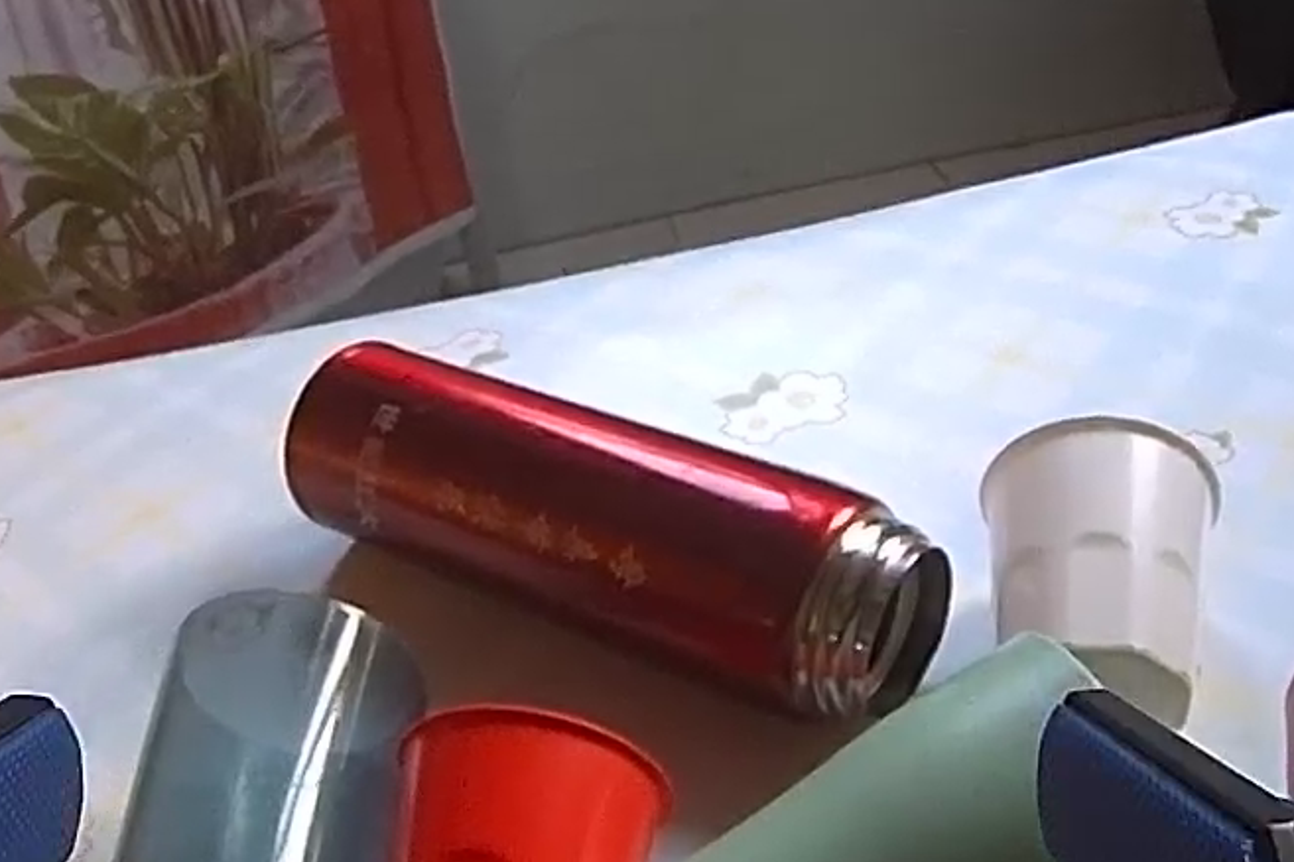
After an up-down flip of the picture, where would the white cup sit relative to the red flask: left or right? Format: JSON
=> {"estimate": "right"}
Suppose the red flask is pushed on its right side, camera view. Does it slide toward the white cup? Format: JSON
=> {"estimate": "no"}
